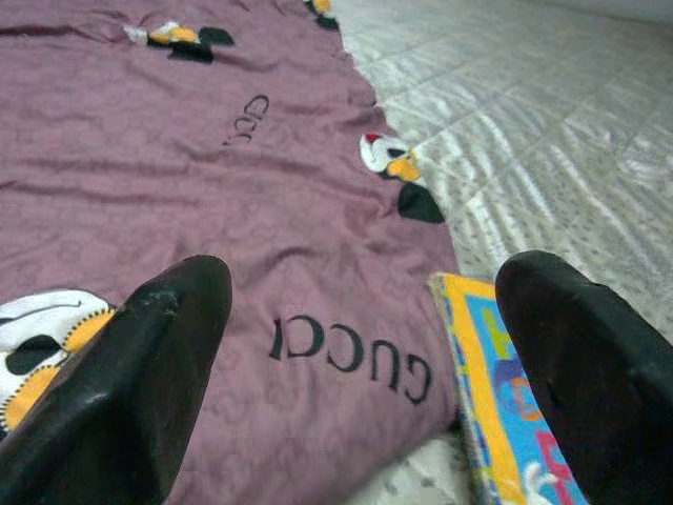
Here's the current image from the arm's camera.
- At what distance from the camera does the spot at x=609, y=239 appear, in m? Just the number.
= 0.440
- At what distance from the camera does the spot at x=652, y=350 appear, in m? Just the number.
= 0.061
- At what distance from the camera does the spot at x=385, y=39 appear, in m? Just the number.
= 0.771
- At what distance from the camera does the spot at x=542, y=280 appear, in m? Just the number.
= 0.085
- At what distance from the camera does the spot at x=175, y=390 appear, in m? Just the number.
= 0.069
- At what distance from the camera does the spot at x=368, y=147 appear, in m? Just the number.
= 0.435
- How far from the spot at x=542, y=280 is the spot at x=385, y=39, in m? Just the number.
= 0.791
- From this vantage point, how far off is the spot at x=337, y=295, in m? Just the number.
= 0.227
